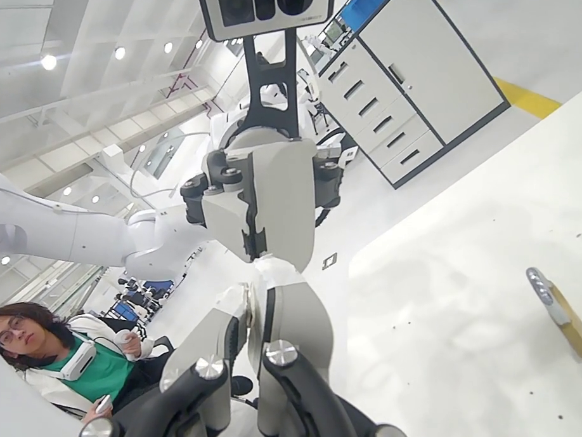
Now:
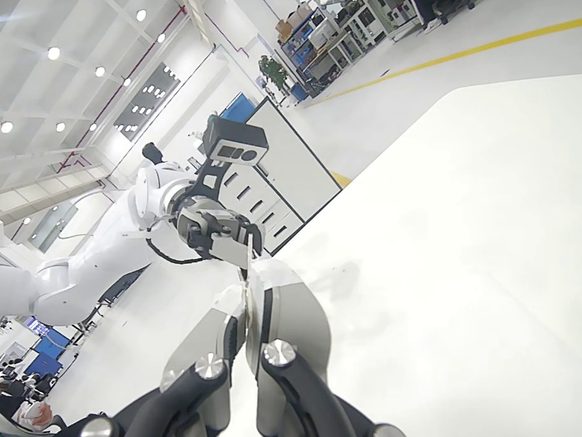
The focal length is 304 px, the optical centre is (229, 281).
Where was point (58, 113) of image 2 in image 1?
[166, 32]
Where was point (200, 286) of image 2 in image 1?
hidden
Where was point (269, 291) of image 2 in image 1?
moved
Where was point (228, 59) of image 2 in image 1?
out of view
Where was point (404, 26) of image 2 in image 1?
out of view
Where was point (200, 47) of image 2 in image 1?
out of view
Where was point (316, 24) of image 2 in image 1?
out of view
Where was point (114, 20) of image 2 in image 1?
out of view
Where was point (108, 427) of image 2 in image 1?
on the gripper
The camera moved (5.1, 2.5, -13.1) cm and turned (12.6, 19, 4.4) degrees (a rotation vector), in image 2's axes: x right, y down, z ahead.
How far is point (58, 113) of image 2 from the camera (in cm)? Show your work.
In image 1: (166, 32)
Lens distortion: too large to triangulate
Estimated depth ≈ 546.5 cm
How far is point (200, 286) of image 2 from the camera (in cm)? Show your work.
In image 1: hidden, so can't triangulate
Estimated depth ≈ 388.0 cm
